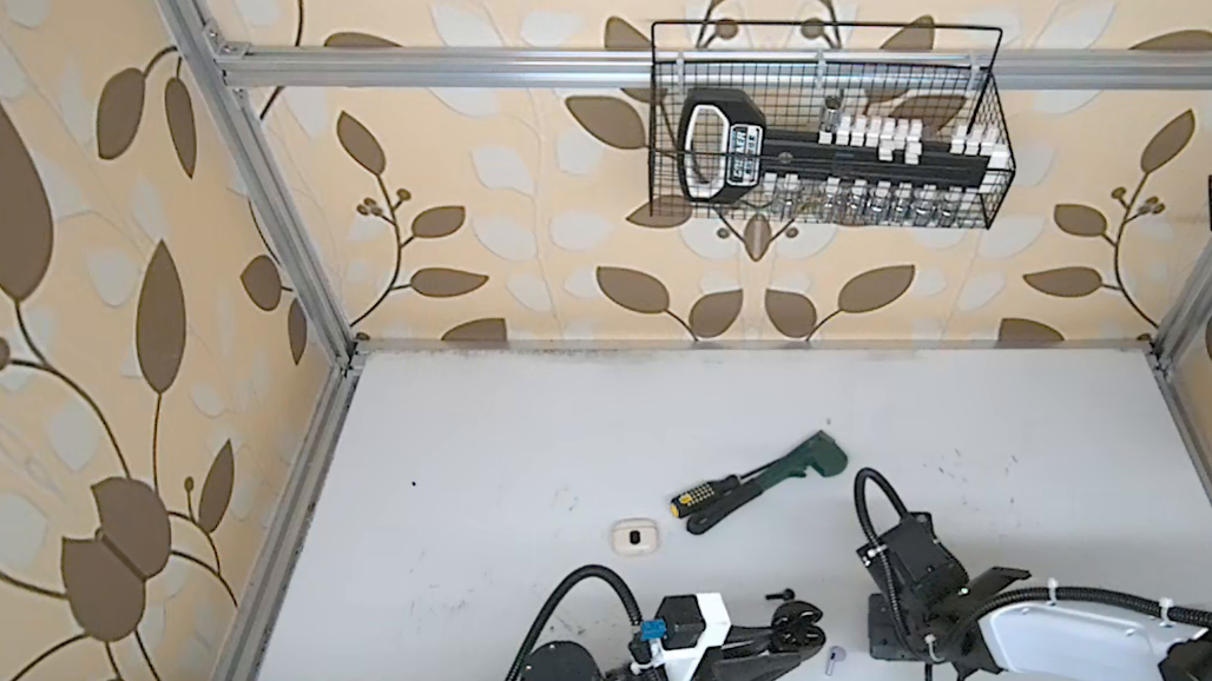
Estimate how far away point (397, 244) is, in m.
1.138
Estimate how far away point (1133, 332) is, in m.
1.256
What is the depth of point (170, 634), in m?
0.879
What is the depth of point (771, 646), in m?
0.707
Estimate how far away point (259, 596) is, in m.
1.036
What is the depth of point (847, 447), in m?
1.111
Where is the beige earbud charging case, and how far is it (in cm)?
(628, 537), 100.4 cm
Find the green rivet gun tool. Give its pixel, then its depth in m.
(704, 504), 1.041 m
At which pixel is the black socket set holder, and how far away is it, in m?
(728, 150), 0.849 m
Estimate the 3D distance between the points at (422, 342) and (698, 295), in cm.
40.9
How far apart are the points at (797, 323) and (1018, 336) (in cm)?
32.2
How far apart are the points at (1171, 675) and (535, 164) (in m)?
0.852
